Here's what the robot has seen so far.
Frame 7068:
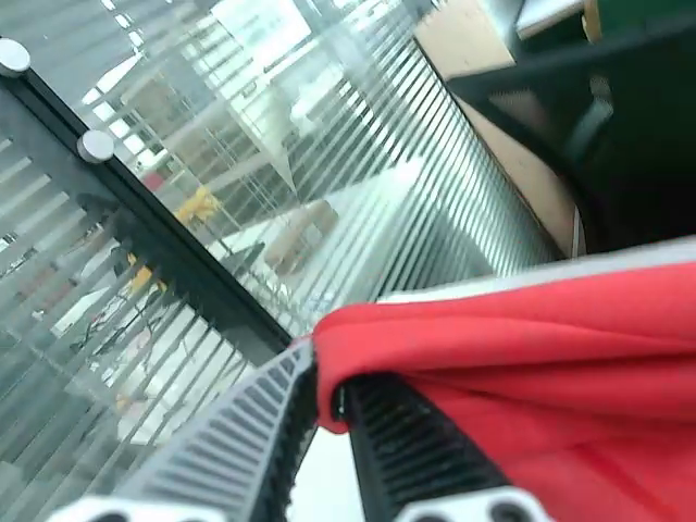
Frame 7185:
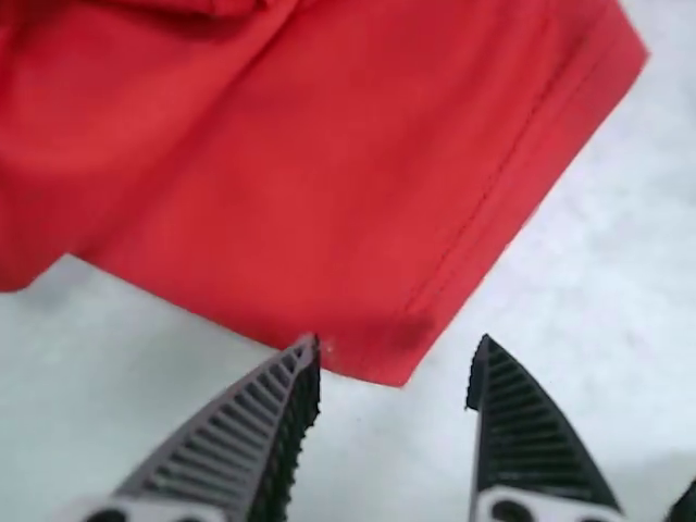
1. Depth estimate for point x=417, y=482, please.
Estimated at 176 mm.
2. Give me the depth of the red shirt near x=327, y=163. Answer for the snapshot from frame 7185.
123 mm, roughly.
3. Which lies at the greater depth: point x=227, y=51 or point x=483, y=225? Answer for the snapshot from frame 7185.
Point x=483, y=225 is deeper.
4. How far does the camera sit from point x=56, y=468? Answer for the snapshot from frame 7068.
Approximately 501 mm.
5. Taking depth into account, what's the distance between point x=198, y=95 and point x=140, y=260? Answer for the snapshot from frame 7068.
It's about 259 mm.
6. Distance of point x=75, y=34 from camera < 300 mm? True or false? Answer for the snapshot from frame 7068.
false
